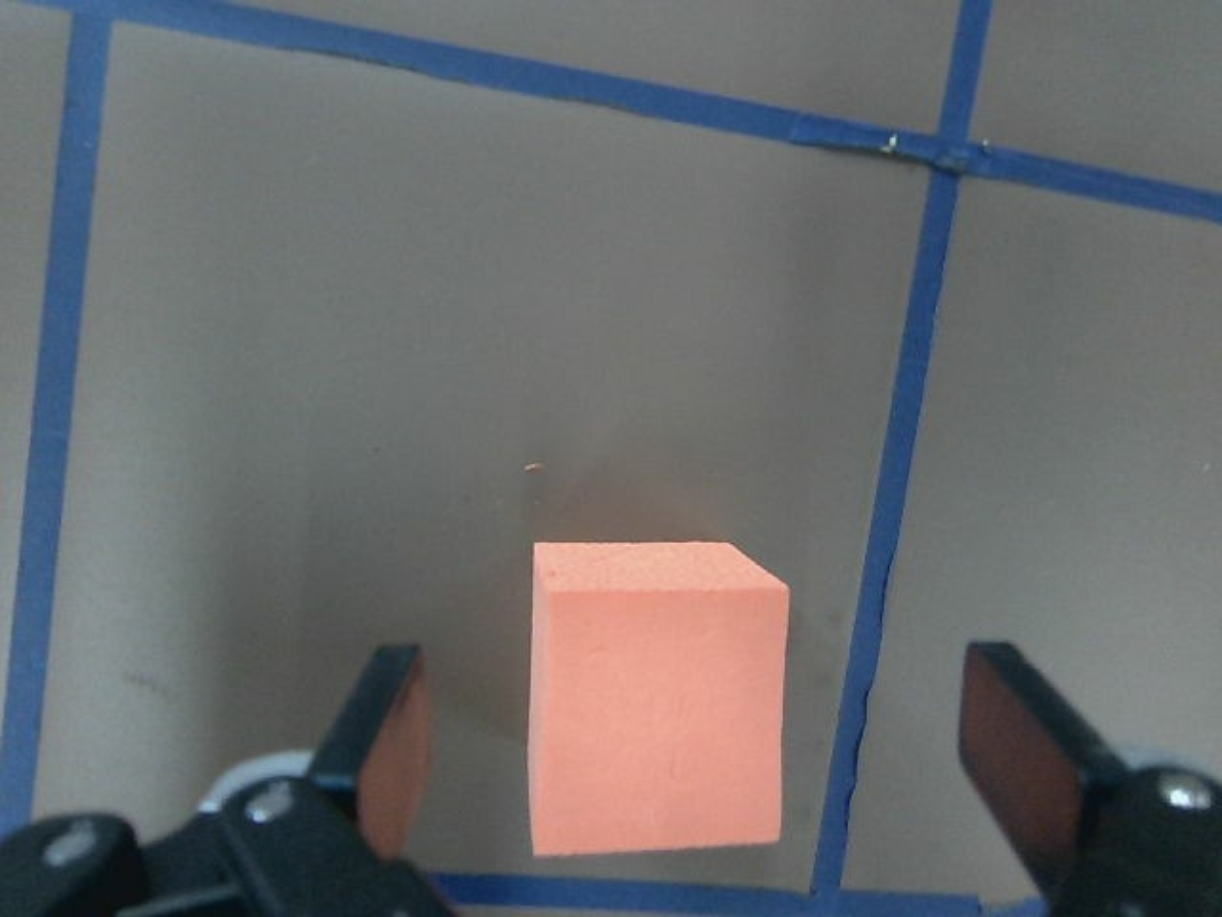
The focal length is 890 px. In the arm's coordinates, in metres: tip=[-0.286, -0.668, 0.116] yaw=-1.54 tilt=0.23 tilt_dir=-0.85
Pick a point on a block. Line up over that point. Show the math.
Block: at (655, 639)
Going straight down, the gripper lands at: (648, 615)
Offset right in the image: about 0.002 m
Offset up in the image: about -0.005 m
Image right, in the arm's axes = (cos(yaw), sin(yaw)) = (cos(-1.54), sin(-1.54)) = (0.031, -1.000)
Image up, in the arm's axes = (-sin(yaw), cos(yaw)) = (1.000, 0.031)
Move = offset right * image right + offset up * image up = 0.002 * (0.031, -1.000) + (-0.005) * (1.000, 0.031) = (-0.005, -0.002) m
New position = tip + move = (-0.286, -0.668) + (-0.005, -0.002) = (-0.291, -0.670) m
Distance to move = sqrt((-0.005)^2 + (-0.002)^2) = 0.005 m
Lined up to begin with (within 0.02 m)? 0.005 < 0.02, so yes
